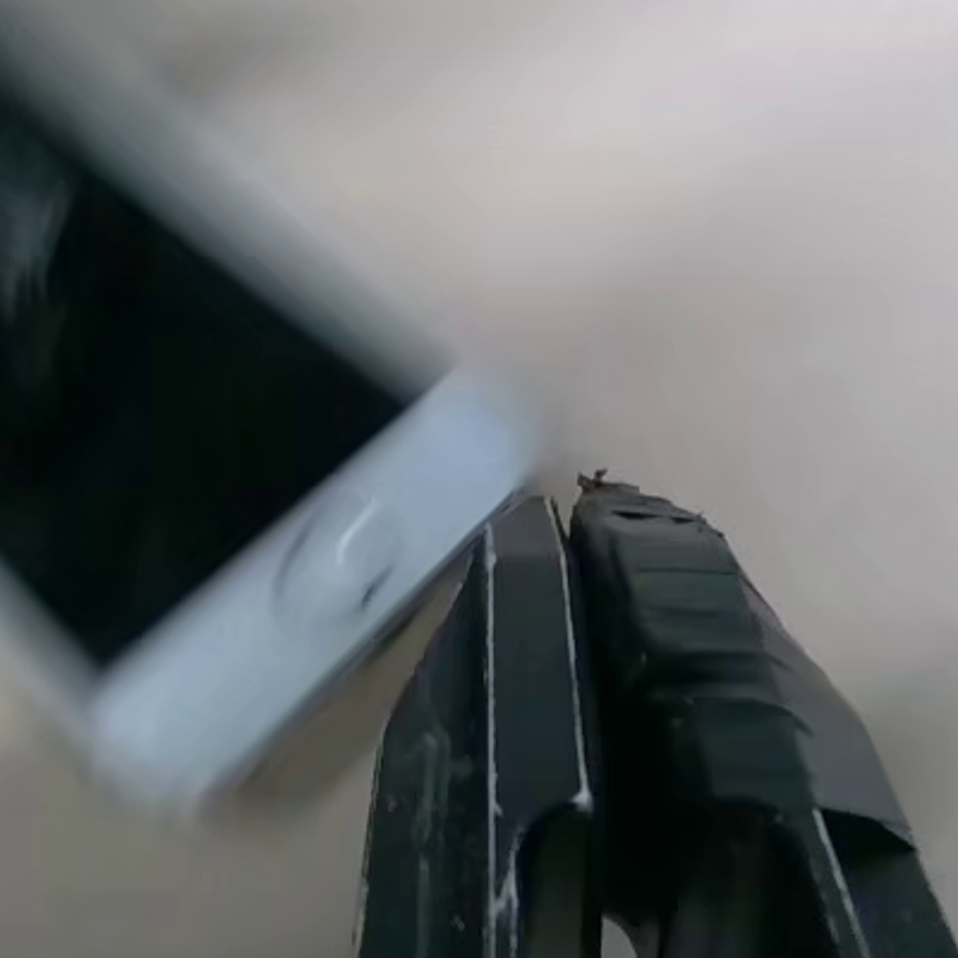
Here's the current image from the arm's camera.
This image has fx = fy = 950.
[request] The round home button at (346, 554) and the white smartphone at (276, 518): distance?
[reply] 9 mm
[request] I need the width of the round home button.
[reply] 11 mm
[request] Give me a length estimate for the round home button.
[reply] 15 mm
